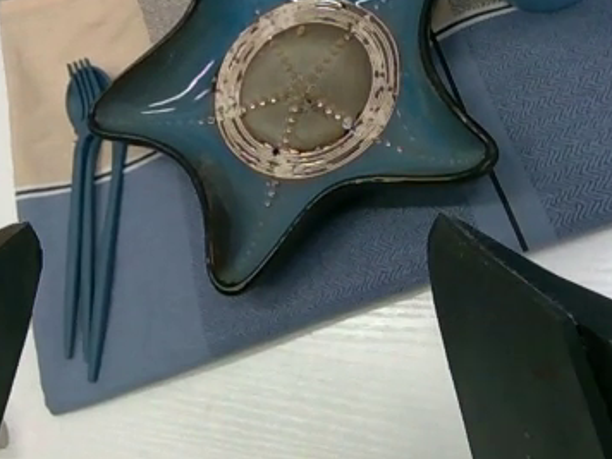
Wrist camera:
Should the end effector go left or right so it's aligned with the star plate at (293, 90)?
right
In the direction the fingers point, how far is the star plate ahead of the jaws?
180 mm
